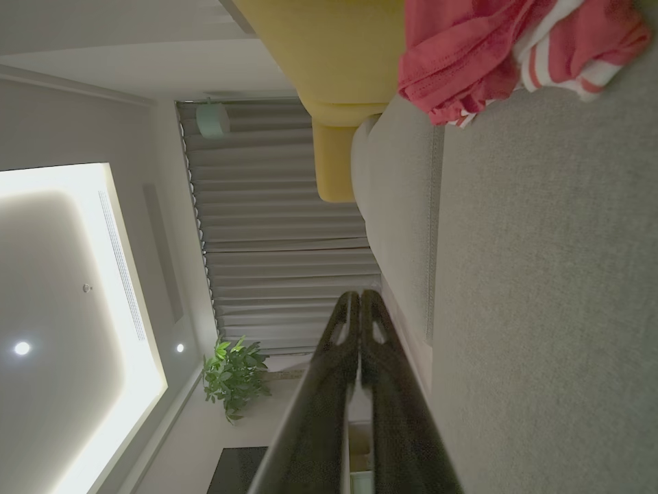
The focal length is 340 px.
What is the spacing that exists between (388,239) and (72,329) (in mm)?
2484

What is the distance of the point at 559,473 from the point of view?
15.2 cm

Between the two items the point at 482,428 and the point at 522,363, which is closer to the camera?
the point at 522,363

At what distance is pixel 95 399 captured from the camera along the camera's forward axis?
2475 mm

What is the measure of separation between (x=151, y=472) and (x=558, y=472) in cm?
343.7

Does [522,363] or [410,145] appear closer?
[522,363]

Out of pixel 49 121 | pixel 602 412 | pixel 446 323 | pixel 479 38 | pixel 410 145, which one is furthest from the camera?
pixel 49 121

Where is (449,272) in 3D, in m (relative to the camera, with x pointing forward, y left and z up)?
(0.325, -0.120, -0.025)

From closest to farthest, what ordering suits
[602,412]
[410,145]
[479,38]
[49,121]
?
[602,412]
[479,38]
[410,145]
[49,121]

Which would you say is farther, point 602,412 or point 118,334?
point 118,334

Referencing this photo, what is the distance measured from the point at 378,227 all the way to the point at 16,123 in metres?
2.343

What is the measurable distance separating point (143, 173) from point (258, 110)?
4.058 feet

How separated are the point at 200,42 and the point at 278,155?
1963 mm

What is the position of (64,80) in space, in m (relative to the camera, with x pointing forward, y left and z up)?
(2.323, 1.693, 1.065)

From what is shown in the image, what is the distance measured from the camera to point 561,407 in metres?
0.153

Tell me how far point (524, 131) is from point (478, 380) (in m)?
0.180

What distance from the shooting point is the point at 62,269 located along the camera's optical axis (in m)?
2.336

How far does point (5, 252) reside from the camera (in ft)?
6.466

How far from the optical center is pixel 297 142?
357.7 cm

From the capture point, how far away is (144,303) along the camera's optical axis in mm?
3091

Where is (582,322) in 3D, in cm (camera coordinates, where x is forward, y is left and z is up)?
(14.1, -11.5, -3.4)

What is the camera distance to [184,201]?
146.71 inches

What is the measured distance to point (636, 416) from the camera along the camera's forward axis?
11.2 centimetres
